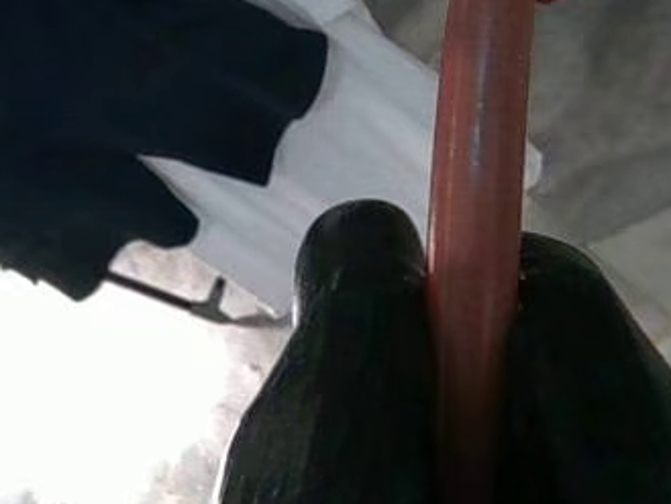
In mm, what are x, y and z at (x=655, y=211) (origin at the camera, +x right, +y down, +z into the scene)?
(342, -43, 859)

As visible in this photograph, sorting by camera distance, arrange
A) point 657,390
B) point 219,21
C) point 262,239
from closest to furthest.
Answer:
point 657,390, point 219,21, point 262,239

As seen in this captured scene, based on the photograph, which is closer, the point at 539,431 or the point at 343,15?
the point at 539,431

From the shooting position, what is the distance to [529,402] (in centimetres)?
6.4

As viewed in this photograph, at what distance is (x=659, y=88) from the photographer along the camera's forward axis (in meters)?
0.904

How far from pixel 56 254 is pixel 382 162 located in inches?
14.45

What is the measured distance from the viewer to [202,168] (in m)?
0.800

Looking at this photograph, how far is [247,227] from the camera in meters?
0.935

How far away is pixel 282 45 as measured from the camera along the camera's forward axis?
71.5 centimetres

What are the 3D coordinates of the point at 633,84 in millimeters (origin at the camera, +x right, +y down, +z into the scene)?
(347, -195, 930)

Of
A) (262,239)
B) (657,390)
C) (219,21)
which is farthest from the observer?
(262,239)

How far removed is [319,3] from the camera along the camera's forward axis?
0.708m

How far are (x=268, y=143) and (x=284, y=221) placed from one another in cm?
14.0

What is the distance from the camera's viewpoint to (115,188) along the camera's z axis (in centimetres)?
86.7

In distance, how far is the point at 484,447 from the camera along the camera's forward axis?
69mm

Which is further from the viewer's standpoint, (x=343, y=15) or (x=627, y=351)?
(x=343, y=15)

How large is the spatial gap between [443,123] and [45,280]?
3.023ft

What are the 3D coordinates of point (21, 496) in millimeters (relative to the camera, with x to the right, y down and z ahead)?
(-567, 441, 1566)

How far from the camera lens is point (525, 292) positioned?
71mm

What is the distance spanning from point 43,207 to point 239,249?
22.3cm

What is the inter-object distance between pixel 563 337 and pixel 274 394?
0.023m

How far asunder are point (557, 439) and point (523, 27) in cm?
3.7
